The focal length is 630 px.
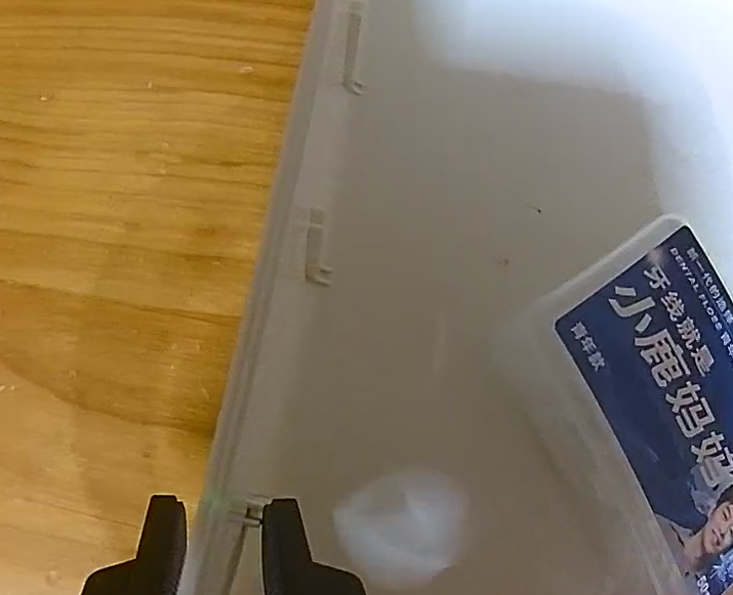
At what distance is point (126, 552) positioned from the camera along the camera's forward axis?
19.0 centimetres

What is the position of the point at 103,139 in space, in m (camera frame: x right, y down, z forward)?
(-0.103, -0.066, 0.233)

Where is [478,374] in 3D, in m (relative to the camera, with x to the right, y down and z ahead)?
(0.040, 0.027, 0.222)

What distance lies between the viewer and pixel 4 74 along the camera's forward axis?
23.5 centimetres

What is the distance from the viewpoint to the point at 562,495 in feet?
0.698

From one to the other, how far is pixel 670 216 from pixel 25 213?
0.894ft

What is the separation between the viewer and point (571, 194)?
251 mm

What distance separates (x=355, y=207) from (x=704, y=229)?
0.539ft

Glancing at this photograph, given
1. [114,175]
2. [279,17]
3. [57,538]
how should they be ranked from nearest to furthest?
[57,538]
[114,175]
[279,17]

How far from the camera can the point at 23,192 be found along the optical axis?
0.221m

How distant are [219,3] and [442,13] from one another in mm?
101

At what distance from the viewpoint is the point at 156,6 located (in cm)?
25.6

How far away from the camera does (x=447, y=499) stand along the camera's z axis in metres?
0.207

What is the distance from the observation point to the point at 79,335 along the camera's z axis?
0.209 metres

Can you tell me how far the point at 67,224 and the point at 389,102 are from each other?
0.451 feet

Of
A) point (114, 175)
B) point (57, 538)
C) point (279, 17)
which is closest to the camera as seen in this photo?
point (57, 538)

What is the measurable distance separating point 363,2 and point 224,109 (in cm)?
8.2

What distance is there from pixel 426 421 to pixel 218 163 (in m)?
0.125

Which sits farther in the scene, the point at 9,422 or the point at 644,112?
the point at 644,112

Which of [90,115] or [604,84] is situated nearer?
[90,115]

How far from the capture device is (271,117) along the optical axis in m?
0.246

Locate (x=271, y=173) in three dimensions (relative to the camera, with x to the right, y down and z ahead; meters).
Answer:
(-0.036, -0.048, 0.239)

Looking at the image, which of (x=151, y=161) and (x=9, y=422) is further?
(x=151, y=161)
